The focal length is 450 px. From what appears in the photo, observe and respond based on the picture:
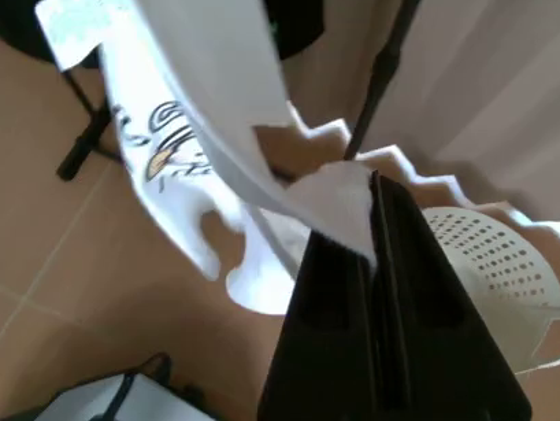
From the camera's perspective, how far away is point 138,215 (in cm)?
137.3

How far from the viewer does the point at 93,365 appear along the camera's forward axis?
1264mm

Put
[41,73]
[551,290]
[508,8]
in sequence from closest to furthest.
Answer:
[508,8] < [551,290] < [41,73]

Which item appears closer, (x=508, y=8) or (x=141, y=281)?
(x=508, y=8)

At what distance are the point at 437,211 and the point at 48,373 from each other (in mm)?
1099

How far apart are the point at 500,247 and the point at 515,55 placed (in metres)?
0.529

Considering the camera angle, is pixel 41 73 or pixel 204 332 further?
pixel 41 73

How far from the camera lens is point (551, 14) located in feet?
2.244

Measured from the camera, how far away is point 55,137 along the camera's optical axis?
1441mm

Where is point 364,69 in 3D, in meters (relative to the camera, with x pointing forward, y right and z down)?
(1.077, 0.209, -0.344)

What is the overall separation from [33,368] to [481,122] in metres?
1.311

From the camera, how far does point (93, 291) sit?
1318mm

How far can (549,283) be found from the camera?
40.26 inches

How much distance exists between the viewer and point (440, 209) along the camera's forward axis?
41.32 inches

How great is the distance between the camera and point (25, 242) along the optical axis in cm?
135.5

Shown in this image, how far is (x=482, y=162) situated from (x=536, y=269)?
0.320 m

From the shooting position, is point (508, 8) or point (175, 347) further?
point (175, 347)

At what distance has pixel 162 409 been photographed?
0.993 metres

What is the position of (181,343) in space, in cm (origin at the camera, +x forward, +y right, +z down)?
(128.0, -26.8, 36.8)

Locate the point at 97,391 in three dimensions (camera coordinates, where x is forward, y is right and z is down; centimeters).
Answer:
(100.7, -38.6, 38.8)

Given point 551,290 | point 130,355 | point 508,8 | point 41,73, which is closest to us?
point 508,8

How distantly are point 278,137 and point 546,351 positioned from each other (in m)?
0.961

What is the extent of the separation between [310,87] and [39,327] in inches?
38.66
